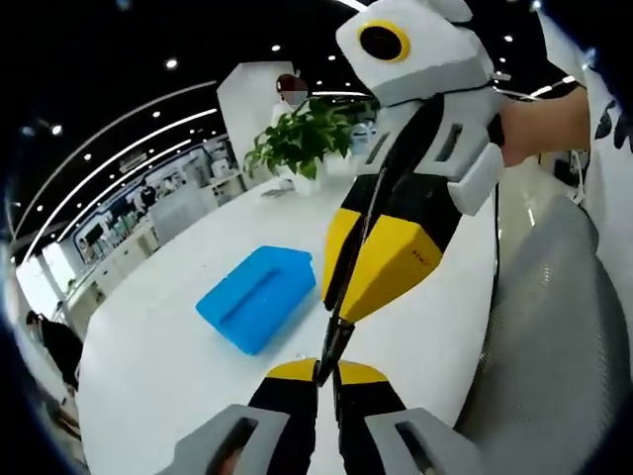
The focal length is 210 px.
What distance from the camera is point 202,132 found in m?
3.744

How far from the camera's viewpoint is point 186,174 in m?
2.449

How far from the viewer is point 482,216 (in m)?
0.369

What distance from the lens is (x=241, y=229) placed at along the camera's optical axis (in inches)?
24.55

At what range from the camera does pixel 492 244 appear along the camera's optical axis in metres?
0.293

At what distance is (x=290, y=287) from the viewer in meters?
0.282

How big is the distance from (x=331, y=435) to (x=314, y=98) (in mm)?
801

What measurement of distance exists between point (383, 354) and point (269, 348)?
0.144m

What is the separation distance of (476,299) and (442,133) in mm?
240

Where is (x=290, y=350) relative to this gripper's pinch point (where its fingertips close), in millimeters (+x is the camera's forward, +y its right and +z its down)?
(125, -51, 59)

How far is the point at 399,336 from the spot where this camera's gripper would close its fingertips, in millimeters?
135

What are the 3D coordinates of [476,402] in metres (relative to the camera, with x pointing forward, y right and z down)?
(0.127, 0.144, 0.142)

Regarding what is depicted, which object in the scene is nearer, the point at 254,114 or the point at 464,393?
the point at 464,393

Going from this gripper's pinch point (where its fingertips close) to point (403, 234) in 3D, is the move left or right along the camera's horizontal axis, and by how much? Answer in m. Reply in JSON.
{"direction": "right", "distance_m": 0.022}

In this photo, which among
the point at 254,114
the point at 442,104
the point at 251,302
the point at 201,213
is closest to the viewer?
the point at 442,104

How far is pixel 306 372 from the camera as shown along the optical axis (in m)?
0.086

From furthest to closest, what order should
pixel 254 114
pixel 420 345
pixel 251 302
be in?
pixel 254 114, pixel 251 302, pixel 420 345

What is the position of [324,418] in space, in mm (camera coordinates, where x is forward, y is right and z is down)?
(163, -3, 160)

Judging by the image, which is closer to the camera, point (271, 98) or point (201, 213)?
point (201, 213)

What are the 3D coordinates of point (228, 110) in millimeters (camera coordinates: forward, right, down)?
(2511, -1622, -2393)

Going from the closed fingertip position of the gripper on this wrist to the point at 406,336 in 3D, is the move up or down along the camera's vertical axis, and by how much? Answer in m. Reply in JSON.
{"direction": "down", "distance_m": 0.034}

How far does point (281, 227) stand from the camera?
0.552 meters

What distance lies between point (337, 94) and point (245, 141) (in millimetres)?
3071

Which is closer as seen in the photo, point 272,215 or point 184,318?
point 184,318

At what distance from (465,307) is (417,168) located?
227 mm

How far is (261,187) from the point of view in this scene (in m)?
1.058

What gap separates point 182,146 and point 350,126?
16.978 feet
